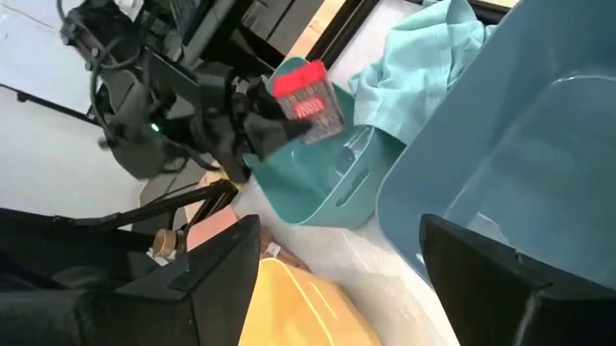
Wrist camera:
What's the distance from the claw tips to the tin at (308,96), in cm? A rough figure will do. Don't use digits.
twenty-seven centimetres

